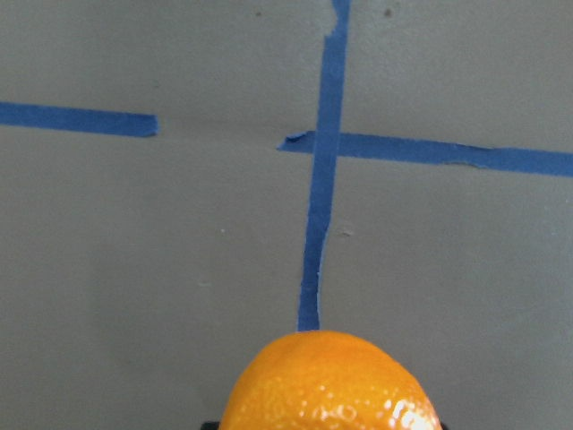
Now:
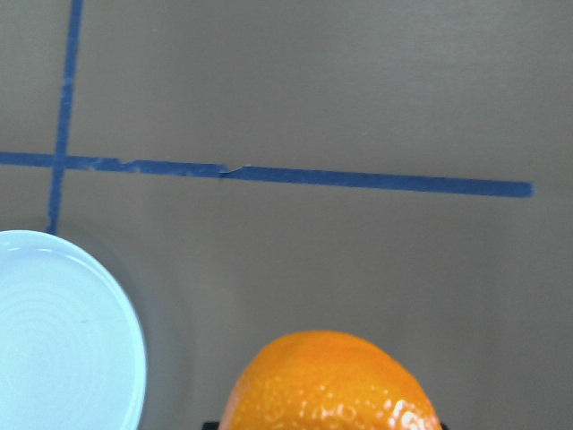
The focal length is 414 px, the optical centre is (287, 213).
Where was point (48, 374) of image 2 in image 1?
out of view
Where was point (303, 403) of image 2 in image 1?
moved
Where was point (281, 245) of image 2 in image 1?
out of view
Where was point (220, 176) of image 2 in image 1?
out of view
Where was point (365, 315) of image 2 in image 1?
out of view
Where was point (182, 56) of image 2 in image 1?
out of view
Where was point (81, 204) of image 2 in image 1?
out of view
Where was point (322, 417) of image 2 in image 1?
moved
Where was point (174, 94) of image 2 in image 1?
out of view
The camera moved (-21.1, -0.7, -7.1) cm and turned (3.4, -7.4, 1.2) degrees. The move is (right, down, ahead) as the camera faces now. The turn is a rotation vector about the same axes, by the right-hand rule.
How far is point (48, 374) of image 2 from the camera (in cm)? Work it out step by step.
In image 1: out of view, so can't triangulate
Depth by eye: about 29.5 cm
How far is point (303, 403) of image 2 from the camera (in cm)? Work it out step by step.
In image 1: it moved, so can't triangulate
Depth by eye: about 12.8 cm
